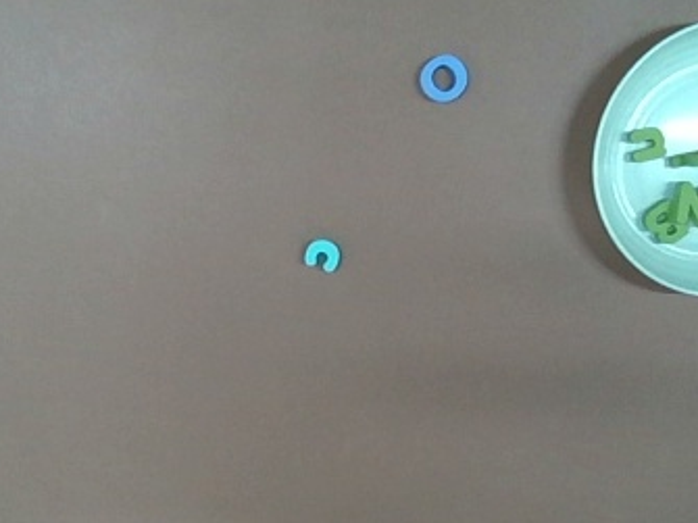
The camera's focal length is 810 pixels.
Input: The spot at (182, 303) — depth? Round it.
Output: 24 in
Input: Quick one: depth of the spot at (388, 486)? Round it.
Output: 25 in
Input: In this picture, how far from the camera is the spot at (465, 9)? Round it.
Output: 23 in
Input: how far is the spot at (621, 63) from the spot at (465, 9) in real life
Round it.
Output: 5 in
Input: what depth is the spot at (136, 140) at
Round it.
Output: 23 in
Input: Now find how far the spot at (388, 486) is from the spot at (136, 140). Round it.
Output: 13 in
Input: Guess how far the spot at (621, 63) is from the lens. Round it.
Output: 24 in
